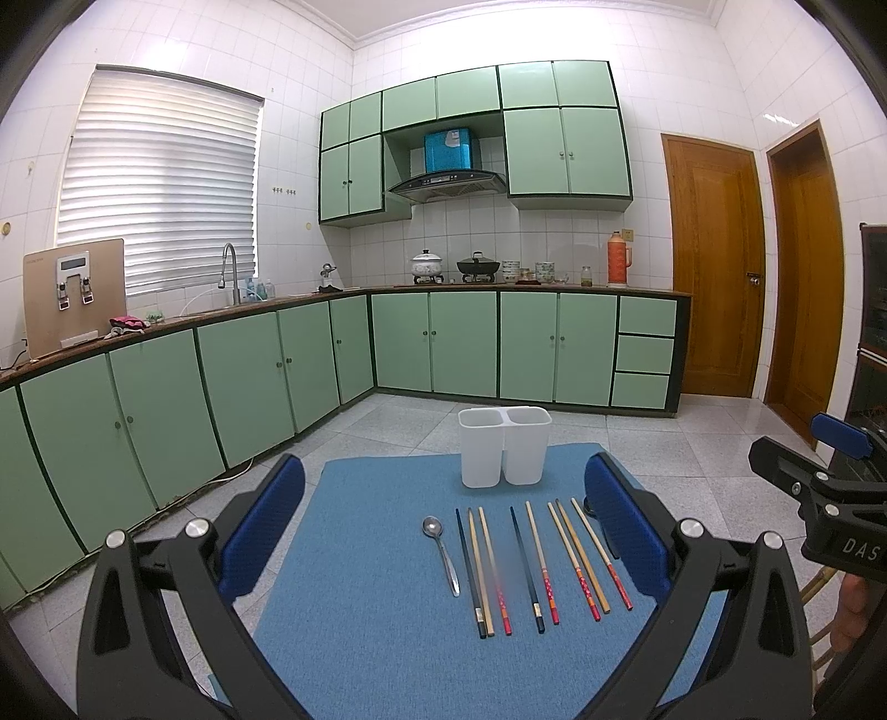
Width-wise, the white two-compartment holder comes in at 14 centimetres.
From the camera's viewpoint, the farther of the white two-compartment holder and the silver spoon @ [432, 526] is the white two-compartment holder.
